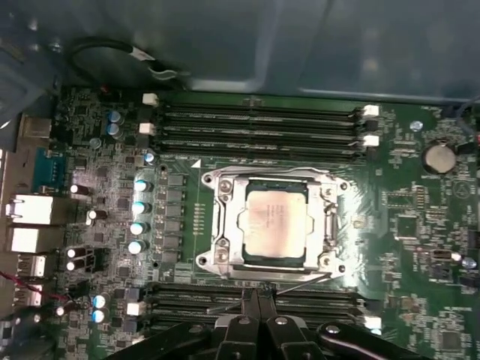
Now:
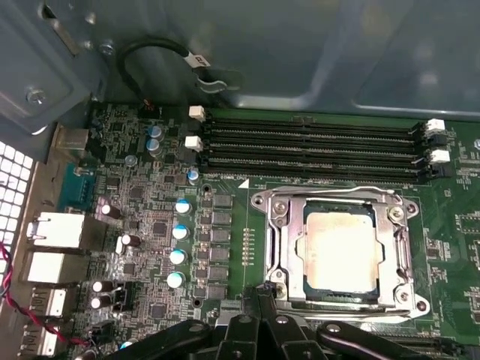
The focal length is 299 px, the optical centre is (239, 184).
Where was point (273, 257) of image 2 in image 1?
[218, 228]
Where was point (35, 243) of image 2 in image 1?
[14, 221]
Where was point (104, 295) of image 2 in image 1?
[78, 259]
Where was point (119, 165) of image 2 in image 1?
[85, 147]
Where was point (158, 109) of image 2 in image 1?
[118, 92]
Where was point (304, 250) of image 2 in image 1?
[244, 223]
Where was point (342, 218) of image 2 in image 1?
[279, 196]
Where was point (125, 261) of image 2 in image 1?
[95, 231]
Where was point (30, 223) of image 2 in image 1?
[7, 205]
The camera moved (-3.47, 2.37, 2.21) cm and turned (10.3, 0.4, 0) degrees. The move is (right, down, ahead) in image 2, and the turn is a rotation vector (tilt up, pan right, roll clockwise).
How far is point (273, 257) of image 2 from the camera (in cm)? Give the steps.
Same point in image 1: (218, 228)
Lens distortion: small
Without the rotation = (218, 228) rotated by (-10.3, -0.4, 0) degrees = (215, 285)
Shift in x = 215 − 273 = -58 px
Pixels from centre = 215 − 239 = -24 px
Depth = (focal length × move right − pixels from centre × move ahead) ÷ shift = (299 × (-3.47) − (-24) × 2.21) ÷ (-58) = (-1037.53 − (-53.04)) ÷ (-58) = -984.49 ÷ (-58) = 17.0 cm
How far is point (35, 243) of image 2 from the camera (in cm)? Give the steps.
Same point in image 1: (14, 221)
Lens distortion: small
Without the rotation = (14, 221) rotated by (-10.3, -0.4, 0) degrees = (2, 278)
Shift in y = 278 − 243 = 35 px
Pixels from centre = 278 − 184 = 94 px
Depth = (focal length × move down − pixels from centre × move ahead) ÷ shift = (299 × 2.37 − 94 × 2.21) ÷ 35 = (708.63 − 207.74) ÷ 35 = 500.89 ÷ 35 = 14.3 cm
